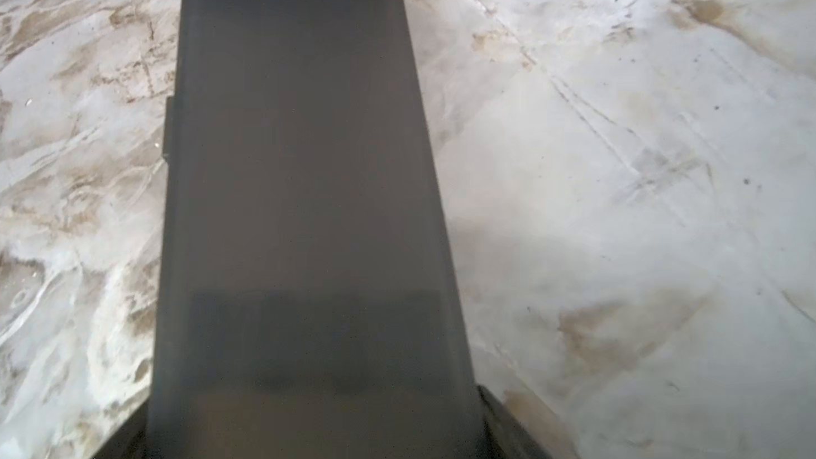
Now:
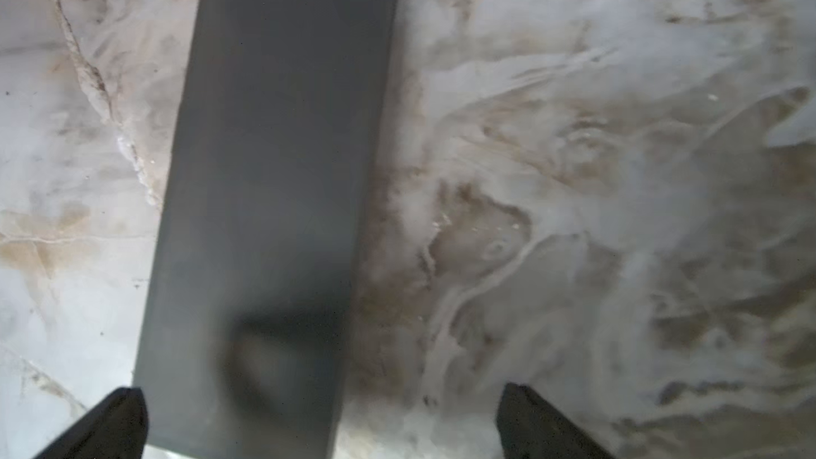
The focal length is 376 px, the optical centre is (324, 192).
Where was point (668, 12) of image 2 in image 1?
[127, 96]
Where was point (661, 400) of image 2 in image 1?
[136, 378]
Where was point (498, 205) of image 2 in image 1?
[22, 262]
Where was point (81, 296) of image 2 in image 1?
out of view
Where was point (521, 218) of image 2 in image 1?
[38, 267]
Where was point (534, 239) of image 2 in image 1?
[47, 280]
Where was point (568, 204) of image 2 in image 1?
[69, 246]
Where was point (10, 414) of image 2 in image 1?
out of view
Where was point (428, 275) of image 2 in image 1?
out of view
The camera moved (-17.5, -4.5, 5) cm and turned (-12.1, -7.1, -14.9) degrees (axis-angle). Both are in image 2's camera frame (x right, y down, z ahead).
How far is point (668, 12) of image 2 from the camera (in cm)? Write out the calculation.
In image 1: (127, 96)
Lens distortion: small, but non-square pixels can throw off triangulation
Estimated depth: about 13.1 cm
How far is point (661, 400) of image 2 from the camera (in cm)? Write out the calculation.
In image 1: (136, 378)
Lens distortion: small, but non-square pixels can throw off triangulation
Estimated depth: about 12.0 cm
